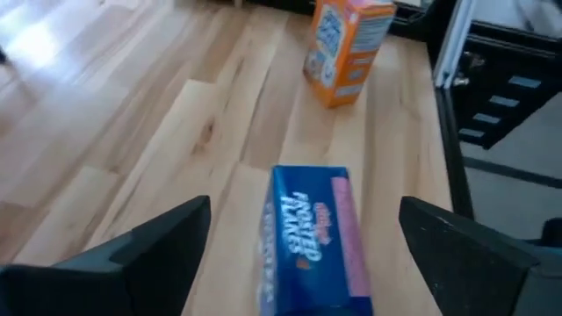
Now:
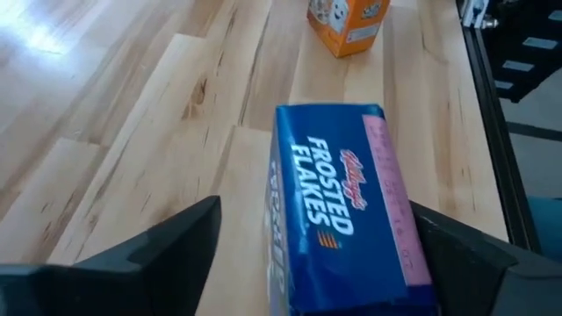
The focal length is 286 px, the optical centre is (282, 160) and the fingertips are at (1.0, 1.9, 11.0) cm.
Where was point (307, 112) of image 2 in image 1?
[295, 172]
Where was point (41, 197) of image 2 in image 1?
[67, 217]
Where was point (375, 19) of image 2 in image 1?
[359, 80]
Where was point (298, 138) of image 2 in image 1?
[286, 191]
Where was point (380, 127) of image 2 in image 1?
[345, 186]
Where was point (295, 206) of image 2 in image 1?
[281, 240]
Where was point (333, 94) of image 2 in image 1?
[322, 140]
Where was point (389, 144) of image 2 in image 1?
[350, 199]
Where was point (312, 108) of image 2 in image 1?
[298, 169]
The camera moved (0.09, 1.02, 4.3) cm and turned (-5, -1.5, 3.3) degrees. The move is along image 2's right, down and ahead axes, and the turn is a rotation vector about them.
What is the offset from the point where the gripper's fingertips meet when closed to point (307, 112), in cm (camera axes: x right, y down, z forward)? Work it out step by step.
In image 1: (295, 172)
Lens distortion: small
Corrected for the turn = (295, 172) rotated by (5, 1.5, -3.3) degrees = (302, 146)
Shift in y = 146 - 112 = 34 px
Pixels from centre = 146 - 160 = -14 px
Depth = (focal length * move down - pixels from centre * move ahead) / shift = (286 * 1.02 - (-14) * 4.3) / 34 = (291.72 - (-60.2)) / 34 = 351.92 / 34 = 10.4 cm
Right of the camera = (x - centre x) * depth / focal length = (307 - 282) * 10.4 / 286 = 0.9 cm
Down from the camera = (y - centre y) * depth / focal length = (112 - 160) * 10.4 / 286 = -1.7 cm
From the fingertips = (right, down, depth) - fingertips = (0.9, -1.7, 10.4) - (1.0, 1.9, 11.0) = (-0.1, -3.6, -0.6) cm
Between the fingers? no
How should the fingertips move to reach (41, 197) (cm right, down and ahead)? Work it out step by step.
In image 1: (67, 217)
Lens distortion: small
Corrected for the turn = (67, 217) rotated by (5, 1.5, -3.3) degrees = (84, 202)
Shift in x = 84 - 41 = 43 px
Pixels from centre = 84 - 282 = -198 px
Depth = (focal length * move right - pixels from centre * move ahead) / shift = (286 * 0.09 - (-198) * 4.3) / 43 = (25.74 - (-851.4)) / 43 = 877.14 / 43 = 20.4 cm
Right of the camera ~ -17.5 cm
Down from the camera ~ 2.7 cm
From the fingertips = (right, down, depth) - fingertips = (-17.5, 2.7, 20.4) - (1.0, 1.9, 11.0) = (-18.5, 0.8, 9.4) cm
Between the fingers? no
